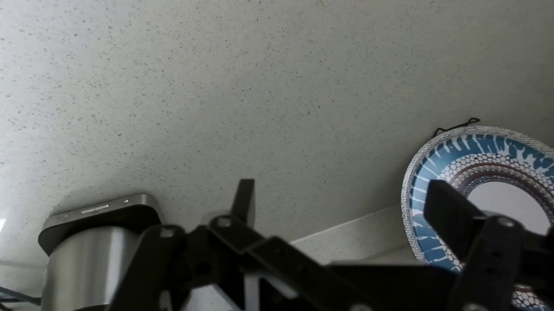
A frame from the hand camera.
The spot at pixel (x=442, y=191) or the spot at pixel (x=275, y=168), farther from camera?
the spot at pixel (x=275, y=168)
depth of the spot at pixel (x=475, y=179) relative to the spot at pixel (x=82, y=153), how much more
209 mm
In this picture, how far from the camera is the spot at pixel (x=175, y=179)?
540 mm
